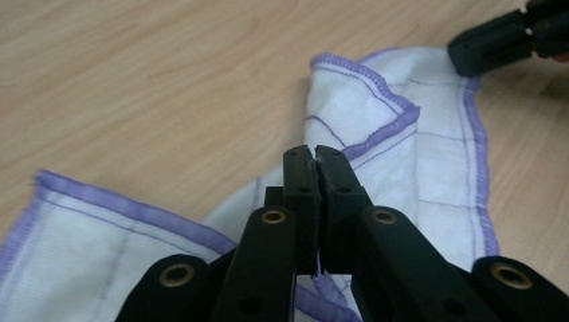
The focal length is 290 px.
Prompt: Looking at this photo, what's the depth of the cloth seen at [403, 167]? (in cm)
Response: 15.2 cm

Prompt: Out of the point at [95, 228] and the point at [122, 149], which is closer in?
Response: the point at [95, 228]

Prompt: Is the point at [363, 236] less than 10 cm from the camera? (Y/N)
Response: Y

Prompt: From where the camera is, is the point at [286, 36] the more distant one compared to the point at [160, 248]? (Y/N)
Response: Y

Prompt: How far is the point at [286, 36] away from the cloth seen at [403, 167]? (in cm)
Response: 13.7 cm

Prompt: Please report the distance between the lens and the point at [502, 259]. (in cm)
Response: 6.0 cm

